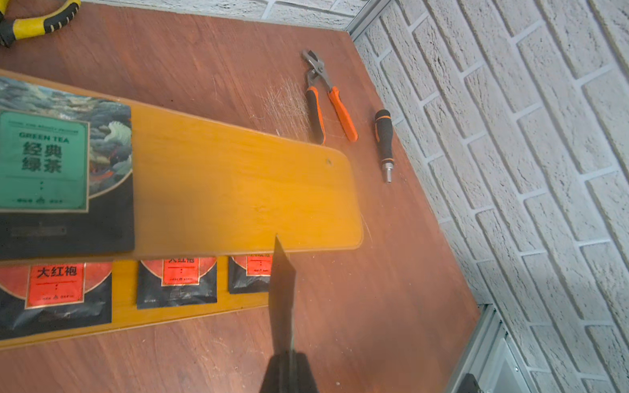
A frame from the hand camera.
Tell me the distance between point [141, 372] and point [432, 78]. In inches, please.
28 in
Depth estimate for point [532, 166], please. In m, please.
Approximately 0.58 m.
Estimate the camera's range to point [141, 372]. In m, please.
I'd say 0.24 m.
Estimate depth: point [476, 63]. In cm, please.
I'd estimate 59 cm.
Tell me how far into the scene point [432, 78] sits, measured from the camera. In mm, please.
Its depth is about 652 mm.
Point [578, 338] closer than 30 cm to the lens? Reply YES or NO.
NO
